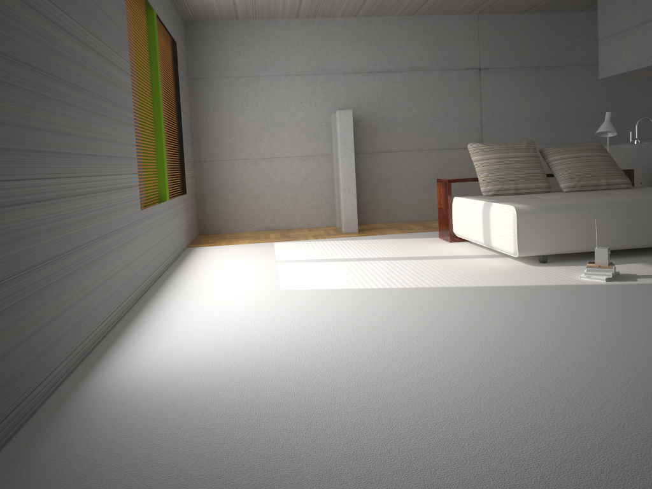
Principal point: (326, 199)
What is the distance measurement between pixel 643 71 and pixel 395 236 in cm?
397

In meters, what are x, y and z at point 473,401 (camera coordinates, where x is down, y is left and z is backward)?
(0.80, -0.58, -2.22)

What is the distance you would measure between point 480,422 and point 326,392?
65 cm

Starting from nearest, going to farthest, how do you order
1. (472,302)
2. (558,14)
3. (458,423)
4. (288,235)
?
(458,423) → (472,302) → (288,235) → (558,14)

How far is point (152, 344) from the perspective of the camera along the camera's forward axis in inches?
125

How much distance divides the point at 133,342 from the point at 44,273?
2.91 feet

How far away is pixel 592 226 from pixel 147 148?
4068 millimetres

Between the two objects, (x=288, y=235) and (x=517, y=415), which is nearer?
(x=517, y=415)

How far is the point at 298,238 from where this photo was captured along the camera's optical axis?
7411 mm

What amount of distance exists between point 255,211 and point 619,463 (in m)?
7.07

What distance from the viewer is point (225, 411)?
224 cm

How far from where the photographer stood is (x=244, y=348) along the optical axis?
9.89 ft

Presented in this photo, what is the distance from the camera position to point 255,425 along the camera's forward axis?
2110mm

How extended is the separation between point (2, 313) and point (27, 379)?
0.35 m

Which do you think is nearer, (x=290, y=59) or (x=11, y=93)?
(x=11, y=93)

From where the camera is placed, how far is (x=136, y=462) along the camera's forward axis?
74.2 inches

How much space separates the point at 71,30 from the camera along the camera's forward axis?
307cm

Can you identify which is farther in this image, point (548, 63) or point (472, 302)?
point (548, 63)

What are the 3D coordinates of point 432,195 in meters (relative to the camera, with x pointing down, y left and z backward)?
(-0.06, -1.67, -8.79)

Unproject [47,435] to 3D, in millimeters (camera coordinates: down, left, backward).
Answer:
(888, 1046, -2114)

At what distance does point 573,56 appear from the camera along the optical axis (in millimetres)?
8916

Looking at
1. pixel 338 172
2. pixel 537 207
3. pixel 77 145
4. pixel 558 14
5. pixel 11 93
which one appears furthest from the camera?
pixel 558 14

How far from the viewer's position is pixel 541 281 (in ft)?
13.8
